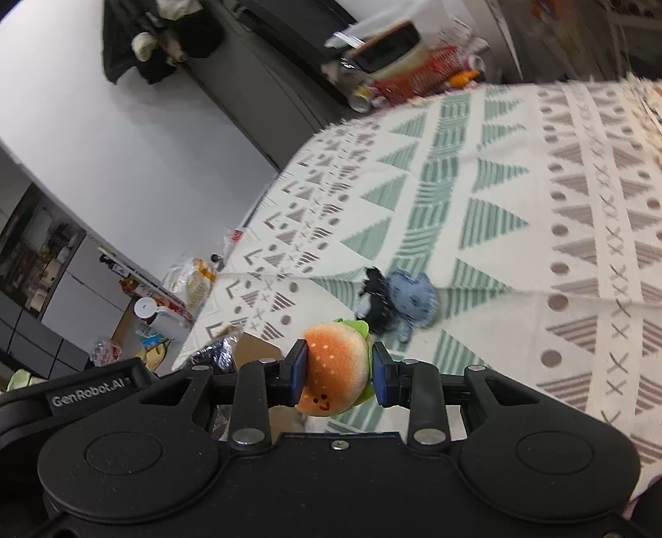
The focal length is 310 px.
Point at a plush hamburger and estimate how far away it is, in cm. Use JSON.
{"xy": [337, 368], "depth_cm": 12.4}
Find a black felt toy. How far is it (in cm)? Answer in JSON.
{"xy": [375, 302], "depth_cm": 29.8}
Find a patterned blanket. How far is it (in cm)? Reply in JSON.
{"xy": [517, 232], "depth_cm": 26.8}
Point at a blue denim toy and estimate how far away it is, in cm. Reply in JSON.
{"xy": [414, 298], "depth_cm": 27.2}
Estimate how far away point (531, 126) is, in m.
0.325
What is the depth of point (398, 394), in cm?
9.3
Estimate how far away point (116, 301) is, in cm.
203.5
